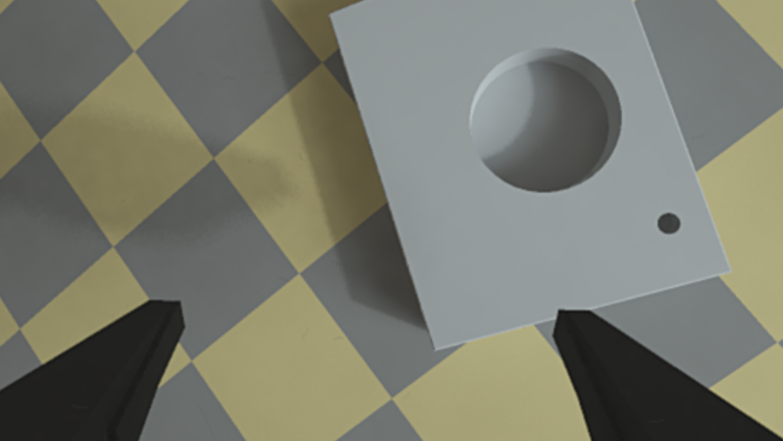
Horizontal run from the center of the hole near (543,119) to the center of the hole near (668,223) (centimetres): 4
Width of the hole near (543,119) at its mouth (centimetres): 4
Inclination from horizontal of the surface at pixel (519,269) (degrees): 0
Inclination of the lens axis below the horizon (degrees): 81
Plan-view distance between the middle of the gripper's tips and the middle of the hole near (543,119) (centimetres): 6
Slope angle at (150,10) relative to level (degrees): 0
